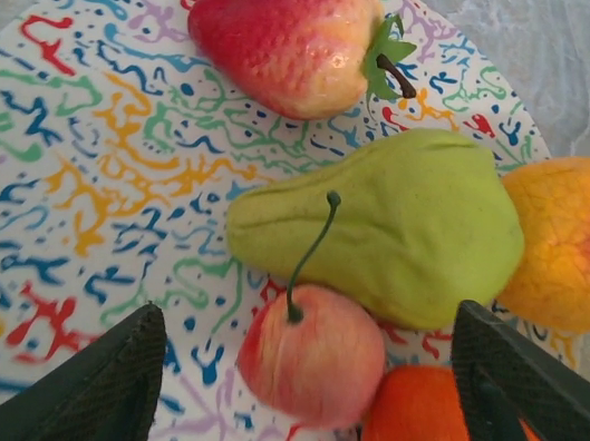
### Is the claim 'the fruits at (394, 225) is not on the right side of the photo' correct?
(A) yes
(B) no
B

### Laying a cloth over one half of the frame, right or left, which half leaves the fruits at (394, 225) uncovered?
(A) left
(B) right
A

